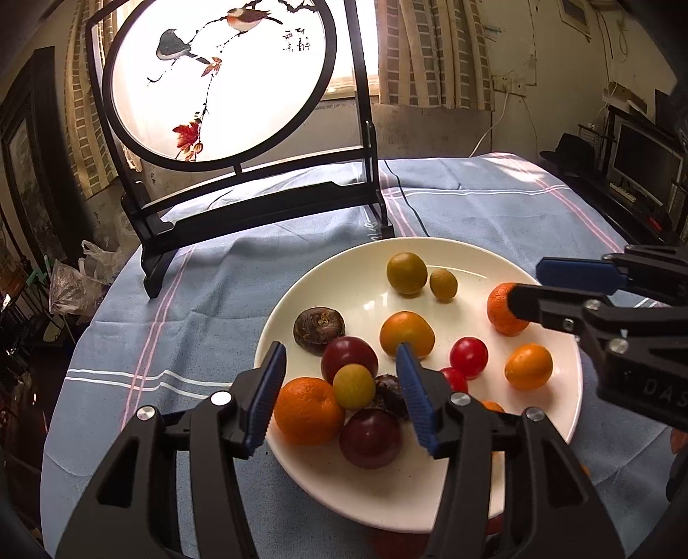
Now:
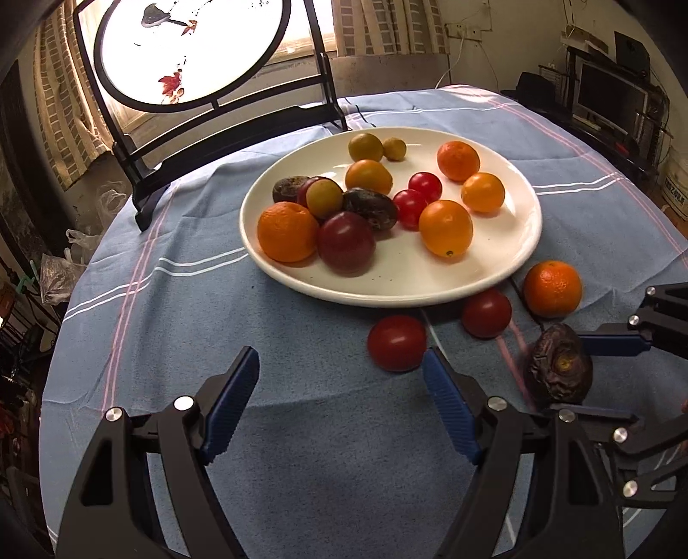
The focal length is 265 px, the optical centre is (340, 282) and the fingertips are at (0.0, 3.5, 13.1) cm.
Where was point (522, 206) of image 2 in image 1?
[565, 382]
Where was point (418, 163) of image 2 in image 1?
[466, 305]
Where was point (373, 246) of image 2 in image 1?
[400, 442]
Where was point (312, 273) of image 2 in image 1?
[329, 457]
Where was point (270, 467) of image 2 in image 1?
out of view
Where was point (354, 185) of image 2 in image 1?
[390, 352]
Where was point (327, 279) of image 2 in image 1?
[345, 467]
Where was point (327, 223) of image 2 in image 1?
[353, 423]
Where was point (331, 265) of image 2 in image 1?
[351, 462]
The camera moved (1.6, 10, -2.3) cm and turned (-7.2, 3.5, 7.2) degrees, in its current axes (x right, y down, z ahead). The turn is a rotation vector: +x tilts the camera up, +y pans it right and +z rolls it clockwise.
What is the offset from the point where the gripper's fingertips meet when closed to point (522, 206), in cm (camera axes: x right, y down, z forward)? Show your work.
Same point in image 1: (565, 382)
Lens distortion: too large to triangulate
Depth by eye ≈ 17.5 cm
Right of the camera ≈ 15.2 cm
Down from the camera ≈ -6.4 cm
Offset = (right, down, depth) - fingertips = (15.2, -6.4, 17.5) - (0.0, 3.5, 13.1) = (15.2, -9.9, 4.4) cm
If I closed now, would that point be between the fingertips? no
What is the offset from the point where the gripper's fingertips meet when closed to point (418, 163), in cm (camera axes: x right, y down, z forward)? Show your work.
Same point in image 1: (466, 305)
Lens distortion: too large to triangulate
Depth by eye ≈ 26.5 cm
Right of the camera ≈ 8.8 cm
Down from the camera ≈ -13.3 cm
Offset = (right, down, depth) - fingertips = (8.8, -13.3, 26.5) - (0.0, 3.5, 13.1) = (8.8, -16.8, 13.4) cm
If I closed now, would that point be between the fingertips? no
